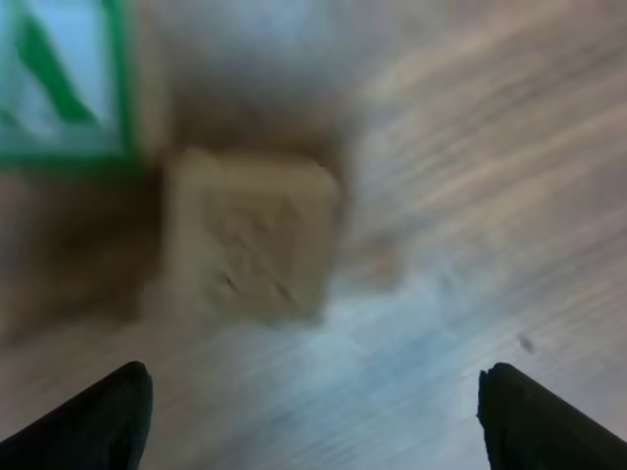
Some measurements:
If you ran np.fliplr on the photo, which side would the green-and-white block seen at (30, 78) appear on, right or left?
right
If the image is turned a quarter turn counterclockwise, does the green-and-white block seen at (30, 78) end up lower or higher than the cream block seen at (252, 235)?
lower
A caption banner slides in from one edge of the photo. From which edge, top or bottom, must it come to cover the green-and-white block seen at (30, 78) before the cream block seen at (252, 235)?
top
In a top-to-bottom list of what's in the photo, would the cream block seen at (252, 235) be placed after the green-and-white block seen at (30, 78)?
yes
